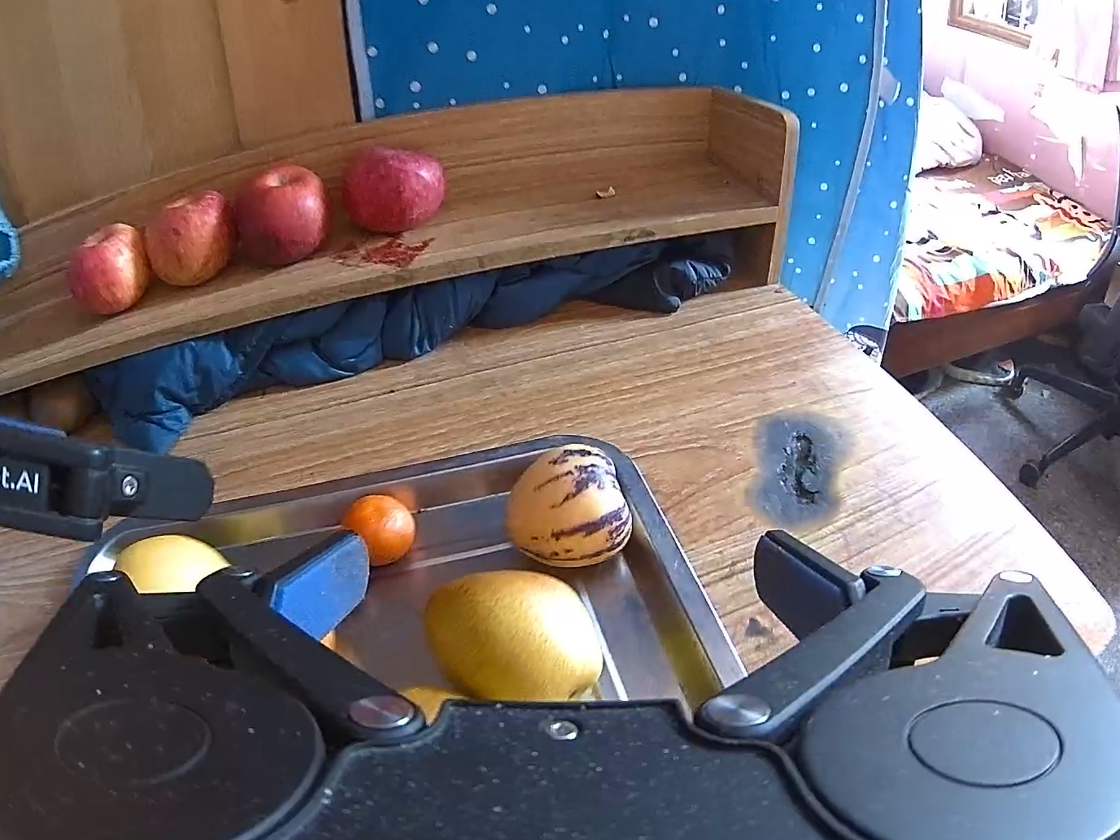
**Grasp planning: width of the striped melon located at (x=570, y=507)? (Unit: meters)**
0.051 m.

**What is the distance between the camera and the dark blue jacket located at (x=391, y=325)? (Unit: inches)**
15.1 in.

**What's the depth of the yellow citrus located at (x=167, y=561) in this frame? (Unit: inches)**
7.8 in.

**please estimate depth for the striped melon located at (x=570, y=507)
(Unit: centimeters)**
23.8 cm.

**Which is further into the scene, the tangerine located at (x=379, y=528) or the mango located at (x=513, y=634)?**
The tangerine.

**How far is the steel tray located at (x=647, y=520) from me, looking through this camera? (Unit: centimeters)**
26.6 cm.

